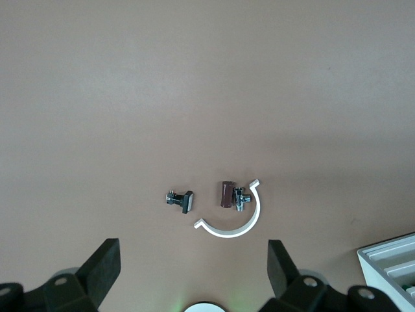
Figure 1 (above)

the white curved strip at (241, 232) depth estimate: 63.3 cm
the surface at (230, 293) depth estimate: 69.3 cm
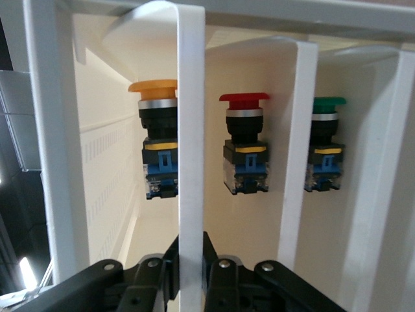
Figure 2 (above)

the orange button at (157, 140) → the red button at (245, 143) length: 6.6 cm
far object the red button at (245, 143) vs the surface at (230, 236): The surface at (230, 236)
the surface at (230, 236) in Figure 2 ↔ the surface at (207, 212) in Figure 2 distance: 3.6 cm
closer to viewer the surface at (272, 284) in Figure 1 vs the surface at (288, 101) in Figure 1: The surface at (272, 284) in Figure 1
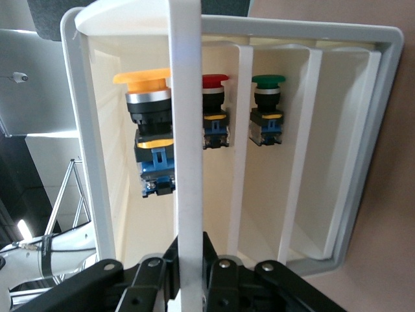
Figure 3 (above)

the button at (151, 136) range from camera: 17.8 cm
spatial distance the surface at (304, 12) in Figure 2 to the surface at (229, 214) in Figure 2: 18.4 cm
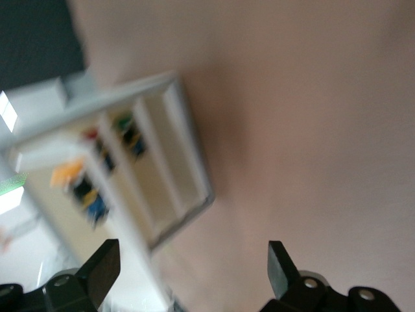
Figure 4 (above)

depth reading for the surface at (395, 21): 20.6 cm
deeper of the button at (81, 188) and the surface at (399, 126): The button at (81, 188)
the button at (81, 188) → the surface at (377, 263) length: 42.5 cm
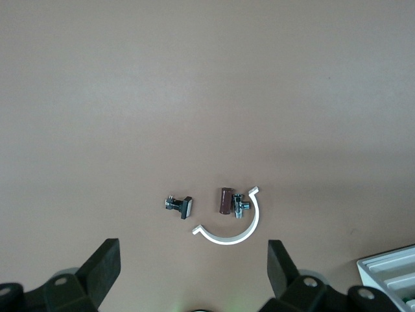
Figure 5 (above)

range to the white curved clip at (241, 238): 63.1 cm
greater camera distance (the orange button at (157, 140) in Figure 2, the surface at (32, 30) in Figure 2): The orange button at (157, 140) in Figure 2
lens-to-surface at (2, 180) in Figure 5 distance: 66.1 cm
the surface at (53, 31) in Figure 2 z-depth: 11.2 cm
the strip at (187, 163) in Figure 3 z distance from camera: 11.8 cm
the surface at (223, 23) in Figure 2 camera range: 13.4 cm
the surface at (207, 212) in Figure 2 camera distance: 27.0 cm
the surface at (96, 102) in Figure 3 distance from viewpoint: 20.2 cm
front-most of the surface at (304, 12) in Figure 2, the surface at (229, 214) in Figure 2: The surface at (304, 12) in Figure 2
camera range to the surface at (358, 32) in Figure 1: 54.9 cm
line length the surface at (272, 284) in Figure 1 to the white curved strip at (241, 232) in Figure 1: 51.1 cm
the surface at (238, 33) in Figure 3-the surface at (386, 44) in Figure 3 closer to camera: The surface at (238, 33) in Figure 3
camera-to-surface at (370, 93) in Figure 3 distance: 24.8 cm
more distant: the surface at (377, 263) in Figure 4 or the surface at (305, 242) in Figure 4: The surface at (305, 242) in Figure 4
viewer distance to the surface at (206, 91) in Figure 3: 26.0 cm
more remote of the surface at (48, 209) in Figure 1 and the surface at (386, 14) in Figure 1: The surface at (48, 209) in Figure 1
